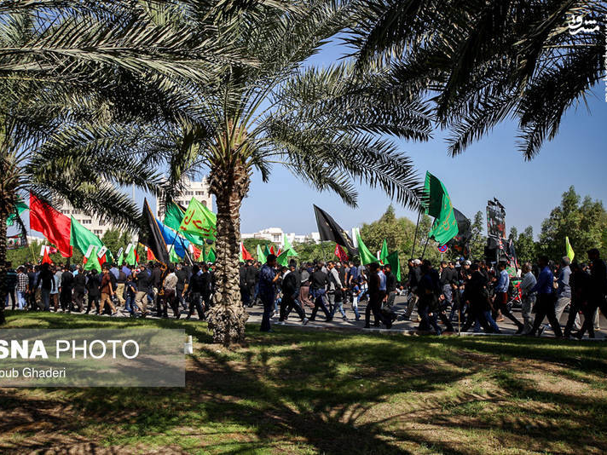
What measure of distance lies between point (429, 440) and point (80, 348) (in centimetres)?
661

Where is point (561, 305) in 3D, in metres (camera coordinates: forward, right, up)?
(10.99, 5.51, -1.67)

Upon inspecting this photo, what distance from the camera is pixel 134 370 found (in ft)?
24.5

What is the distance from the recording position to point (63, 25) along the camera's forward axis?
6.03 meters

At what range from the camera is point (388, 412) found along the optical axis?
19.3 feet

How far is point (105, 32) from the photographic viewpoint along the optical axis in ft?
19.9

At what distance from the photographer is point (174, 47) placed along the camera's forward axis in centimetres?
612

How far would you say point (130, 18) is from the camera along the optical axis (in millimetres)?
6605

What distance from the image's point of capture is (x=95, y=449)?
463 cm

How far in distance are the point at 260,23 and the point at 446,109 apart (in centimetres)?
407

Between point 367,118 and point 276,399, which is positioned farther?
point 367,118

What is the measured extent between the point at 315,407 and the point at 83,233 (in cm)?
1364

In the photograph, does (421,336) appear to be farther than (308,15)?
Yes

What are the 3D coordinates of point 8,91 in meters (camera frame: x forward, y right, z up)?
(10.19, -6.06, 2.79)

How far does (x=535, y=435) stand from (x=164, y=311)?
40.4ft

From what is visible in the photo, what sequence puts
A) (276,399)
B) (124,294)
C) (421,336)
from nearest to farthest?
(276,399), (421,336), (124,294)

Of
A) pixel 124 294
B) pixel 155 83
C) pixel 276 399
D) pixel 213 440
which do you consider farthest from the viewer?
pixel 124 294

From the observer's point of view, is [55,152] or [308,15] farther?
[55,152]

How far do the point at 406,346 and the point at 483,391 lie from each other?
267 centimetres

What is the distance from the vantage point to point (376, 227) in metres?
68.5

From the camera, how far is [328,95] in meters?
9.24

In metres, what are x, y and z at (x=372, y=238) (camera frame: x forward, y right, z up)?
(67.69, 9.13, -1.42)

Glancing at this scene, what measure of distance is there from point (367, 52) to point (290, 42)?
3.73 metres
